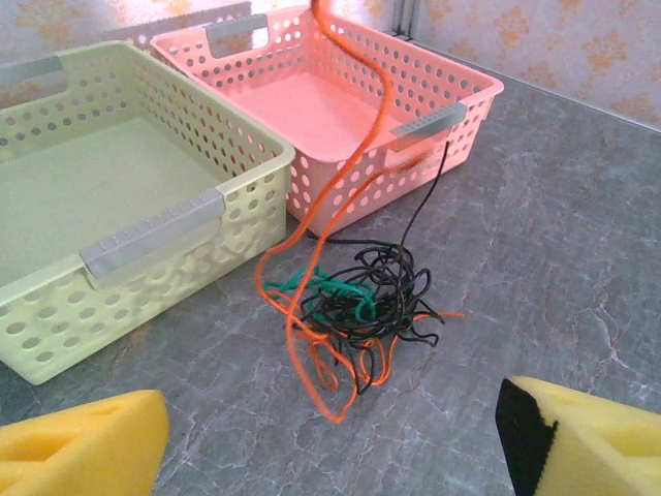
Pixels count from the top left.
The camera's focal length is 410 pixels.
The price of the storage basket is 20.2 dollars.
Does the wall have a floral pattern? Yes, it does.
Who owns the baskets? Can't tell from the photo.
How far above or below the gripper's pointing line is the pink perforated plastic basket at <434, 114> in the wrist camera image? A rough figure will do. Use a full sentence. In the tool frame, the up-or-down offset from the tool line to the pink perforated plastic basket at <434, 114> is 3 cm up.
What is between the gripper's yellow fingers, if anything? The gripper doesn't appear to be holding or touching anything.
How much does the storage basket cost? The storage basket costs 20.2 dollars.
